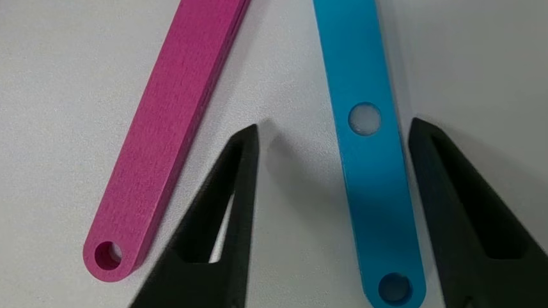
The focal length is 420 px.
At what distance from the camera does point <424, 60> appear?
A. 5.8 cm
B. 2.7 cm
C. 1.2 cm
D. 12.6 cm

D

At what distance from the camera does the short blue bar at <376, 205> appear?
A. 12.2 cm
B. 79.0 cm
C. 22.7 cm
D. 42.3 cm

A

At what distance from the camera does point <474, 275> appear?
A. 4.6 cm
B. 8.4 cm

B

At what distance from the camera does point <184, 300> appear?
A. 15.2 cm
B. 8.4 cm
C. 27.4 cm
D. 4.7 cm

B

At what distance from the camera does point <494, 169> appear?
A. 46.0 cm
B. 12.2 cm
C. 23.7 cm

B

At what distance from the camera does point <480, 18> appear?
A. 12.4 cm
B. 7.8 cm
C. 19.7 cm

A

